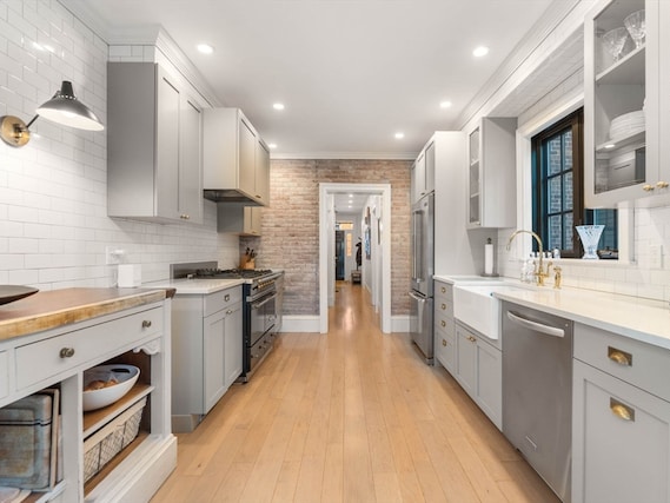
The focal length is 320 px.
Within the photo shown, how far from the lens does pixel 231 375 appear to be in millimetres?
2704

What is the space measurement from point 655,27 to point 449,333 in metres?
2.39

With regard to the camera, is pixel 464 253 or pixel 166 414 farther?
pixel 464 253

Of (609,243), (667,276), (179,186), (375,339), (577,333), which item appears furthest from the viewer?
(375,339)

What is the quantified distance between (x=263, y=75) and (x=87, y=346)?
254 cm

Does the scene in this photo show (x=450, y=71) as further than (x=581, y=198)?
Yes

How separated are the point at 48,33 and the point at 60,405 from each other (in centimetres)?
195

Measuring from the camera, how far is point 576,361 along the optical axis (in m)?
1.29

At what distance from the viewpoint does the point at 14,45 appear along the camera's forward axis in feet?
5.33

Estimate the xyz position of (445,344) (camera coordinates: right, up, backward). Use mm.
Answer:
(1071, -897, -3030)

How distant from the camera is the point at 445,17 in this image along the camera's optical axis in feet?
6.78

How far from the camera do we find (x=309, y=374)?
319cm

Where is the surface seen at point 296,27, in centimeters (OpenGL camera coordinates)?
(-26, 154, -221)

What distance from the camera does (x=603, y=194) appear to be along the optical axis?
1.52m

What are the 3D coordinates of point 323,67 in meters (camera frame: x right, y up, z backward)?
(-0.09, 1.55, -2.69)

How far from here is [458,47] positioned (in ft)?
7.79

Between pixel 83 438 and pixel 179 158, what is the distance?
1973mm

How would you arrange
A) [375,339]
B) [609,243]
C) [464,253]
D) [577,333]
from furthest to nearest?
[375,339]
[464,253]
[609,243]
[577,333]

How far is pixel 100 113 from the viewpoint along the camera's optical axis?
2.20 m

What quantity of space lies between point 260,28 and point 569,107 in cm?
229

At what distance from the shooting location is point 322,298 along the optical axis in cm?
478

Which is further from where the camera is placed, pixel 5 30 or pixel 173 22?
pixel 173 22

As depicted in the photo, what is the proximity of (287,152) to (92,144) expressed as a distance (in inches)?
117
